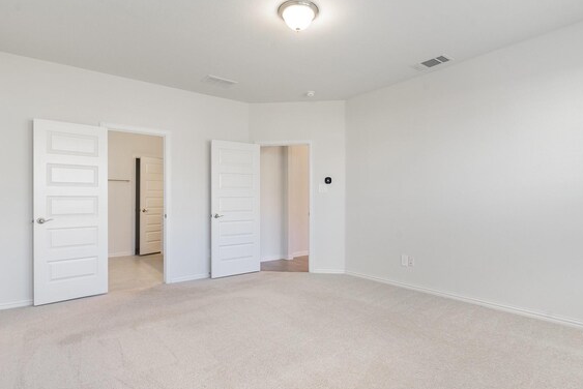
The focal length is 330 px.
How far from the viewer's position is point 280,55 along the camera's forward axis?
3527 millimetres

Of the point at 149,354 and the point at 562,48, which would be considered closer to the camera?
the point at 149,354

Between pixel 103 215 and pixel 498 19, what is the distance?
4.57 meters

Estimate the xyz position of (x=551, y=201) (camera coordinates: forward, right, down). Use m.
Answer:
(3.03, 2.44, 0.06)

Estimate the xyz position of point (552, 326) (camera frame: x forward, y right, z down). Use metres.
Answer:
(2.89, 2.35, 1.19)

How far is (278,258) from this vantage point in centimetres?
622

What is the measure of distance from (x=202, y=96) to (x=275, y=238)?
2.85 m

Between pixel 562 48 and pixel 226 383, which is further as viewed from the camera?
pixel 562 48

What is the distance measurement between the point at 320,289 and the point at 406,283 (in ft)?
3.70

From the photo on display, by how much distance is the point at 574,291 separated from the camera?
9.50ft

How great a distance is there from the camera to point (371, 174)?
469 cm

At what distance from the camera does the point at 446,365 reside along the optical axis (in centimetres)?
222

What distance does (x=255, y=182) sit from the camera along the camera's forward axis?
204 inches

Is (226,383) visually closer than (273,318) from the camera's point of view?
Yes

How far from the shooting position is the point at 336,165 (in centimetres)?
508

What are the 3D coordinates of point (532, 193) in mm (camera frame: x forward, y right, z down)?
(3139, 2347, -5)

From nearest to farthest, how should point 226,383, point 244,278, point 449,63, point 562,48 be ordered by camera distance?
point 226,383
point 562,48
point 449,63
point 244,278

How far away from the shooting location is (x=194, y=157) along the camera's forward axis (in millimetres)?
4786

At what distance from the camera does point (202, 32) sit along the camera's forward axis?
306 cm

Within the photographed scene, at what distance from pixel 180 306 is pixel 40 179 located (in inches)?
79.8

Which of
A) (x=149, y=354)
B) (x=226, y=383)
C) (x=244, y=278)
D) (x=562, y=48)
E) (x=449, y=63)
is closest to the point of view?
(x=226, y=383)

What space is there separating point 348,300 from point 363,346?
1160 mm

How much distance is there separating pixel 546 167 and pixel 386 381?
2530mm
